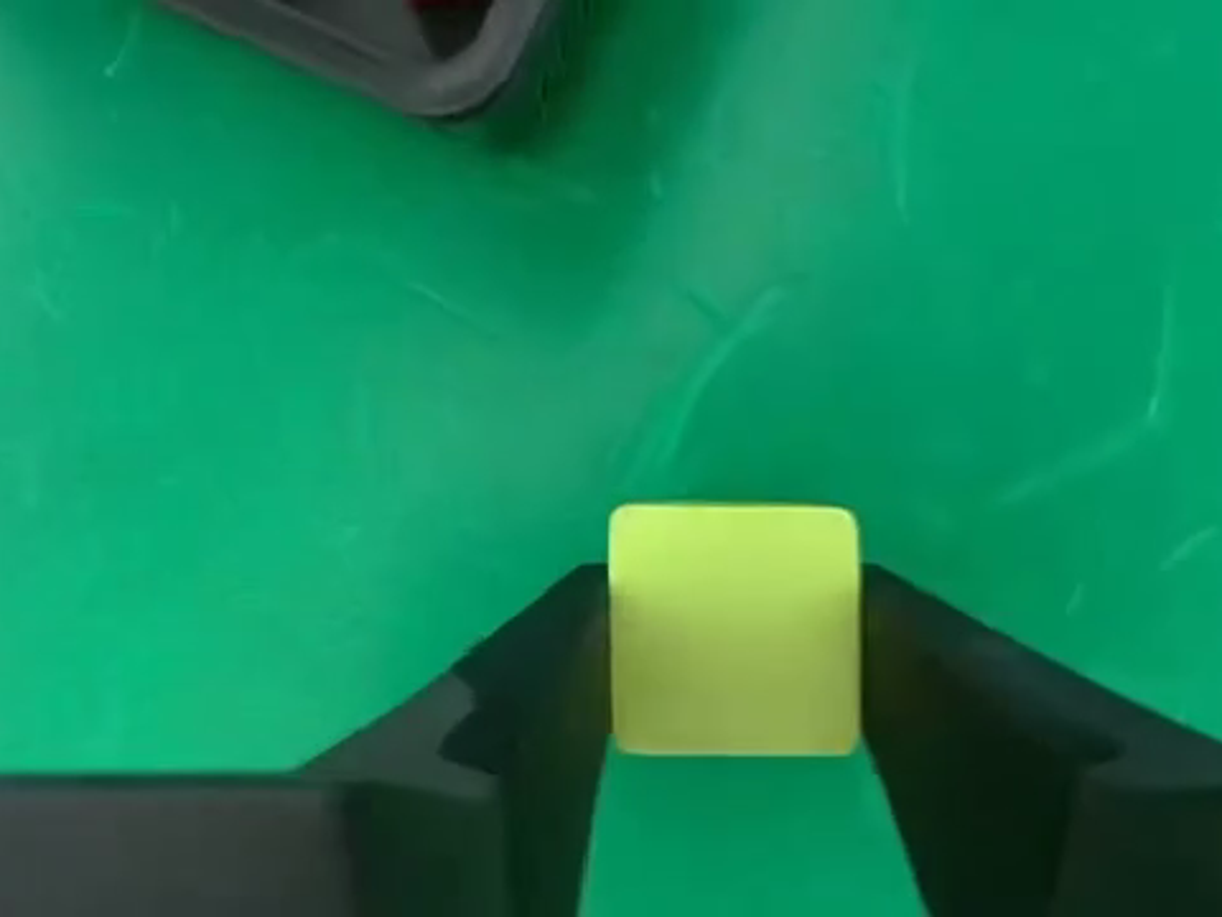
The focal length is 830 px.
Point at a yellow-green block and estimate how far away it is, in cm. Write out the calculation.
Location: (734, 632)
Endpoints: (735, 505), (735, 755)
Apparent size = 755 − 505 = 250 px
True size ≈ 3.1 cm
Depth = focal length × true size / apparent size = 830 × 3.1 / 250 = 10.3 cm
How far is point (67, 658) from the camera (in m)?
0.135
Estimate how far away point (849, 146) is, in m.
0.132
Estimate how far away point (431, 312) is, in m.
0.134
